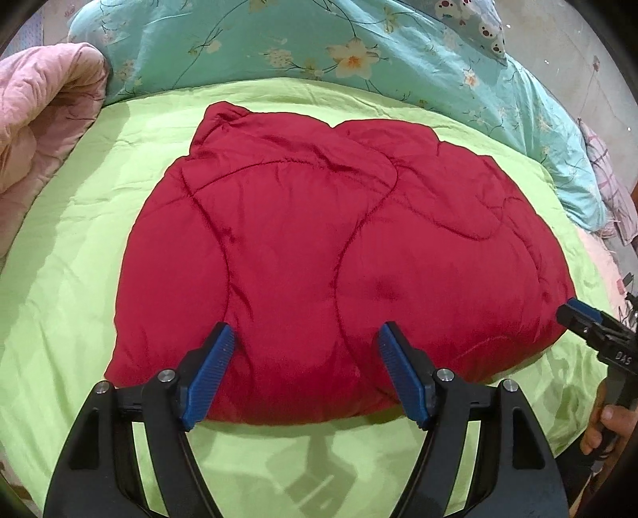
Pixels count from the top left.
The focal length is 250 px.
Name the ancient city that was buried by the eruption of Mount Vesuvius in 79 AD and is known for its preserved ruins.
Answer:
Pompeii was buried by the eruption of Mount Vesuvius in 79 AD.
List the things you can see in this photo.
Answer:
There is a folded red quilt, a light green sheet, teal floral bedding, pink bedding, black grippers with blue pads, and part of a hand.
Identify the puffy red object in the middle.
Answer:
A folded quilt
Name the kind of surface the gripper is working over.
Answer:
A bed with a light green sheet
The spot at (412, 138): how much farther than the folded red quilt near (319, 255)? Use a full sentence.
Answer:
The front-to-back separation from the folded red quilt near (319, 255) back to the spot at (412, 138) is 3.7 inches.
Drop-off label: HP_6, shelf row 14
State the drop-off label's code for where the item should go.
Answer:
HP_6
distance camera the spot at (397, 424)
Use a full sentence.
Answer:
In this image, the depth of the spot at (397, 424) is roughly 6.4 inches.
